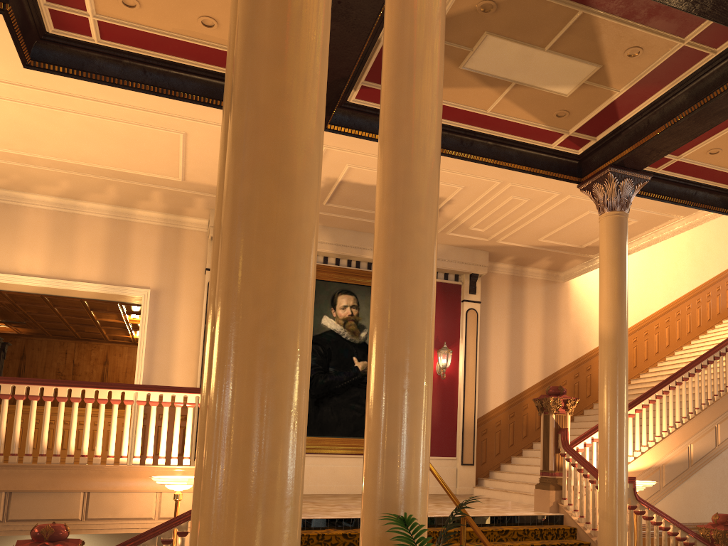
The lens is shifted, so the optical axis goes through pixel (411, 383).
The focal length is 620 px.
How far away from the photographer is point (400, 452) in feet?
10.2

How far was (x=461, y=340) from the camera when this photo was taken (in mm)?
12292

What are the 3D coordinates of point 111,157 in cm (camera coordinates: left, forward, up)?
(427, 867, 317)

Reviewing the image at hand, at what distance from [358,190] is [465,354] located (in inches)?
160

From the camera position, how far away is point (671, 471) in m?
9.44

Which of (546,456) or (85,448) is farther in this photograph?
(546,456)

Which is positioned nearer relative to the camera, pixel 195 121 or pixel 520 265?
pixel 195 121

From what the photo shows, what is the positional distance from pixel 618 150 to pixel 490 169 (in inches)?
74.1

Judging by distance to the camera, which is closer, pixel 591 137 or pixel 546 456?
pixel 591 137

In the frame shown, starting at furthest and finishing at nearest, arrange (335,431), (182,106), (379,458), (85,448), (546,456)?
(335,431), (546,456), (182,106), (85,448), (379,458)

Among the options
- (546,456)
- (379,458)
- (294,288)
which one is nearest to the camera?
(294,288)

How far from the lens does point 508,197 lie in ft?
31.8

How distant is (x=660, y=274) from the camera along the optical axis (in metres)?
14.6

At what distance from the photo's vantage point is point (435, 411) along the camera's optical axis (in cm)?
1200

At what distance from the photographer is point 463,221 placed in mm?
10656

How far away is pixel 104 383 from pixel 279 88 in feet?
18.1

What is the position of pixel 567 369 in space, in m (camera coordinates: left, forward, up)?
(-3.37, 13.44, 0.30)

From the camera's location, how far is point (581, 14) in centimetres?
547

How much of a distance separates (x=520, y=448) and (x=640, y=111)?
290 inches

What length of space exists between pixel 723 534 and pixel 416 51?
7.10 m

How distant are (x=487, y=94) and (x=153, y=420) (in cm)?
510

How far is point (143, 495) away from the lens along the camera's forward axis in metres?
6.80

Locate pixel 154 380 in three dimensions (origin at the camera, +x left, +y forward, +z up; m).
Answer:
(4.37, 10.47, 0.04)
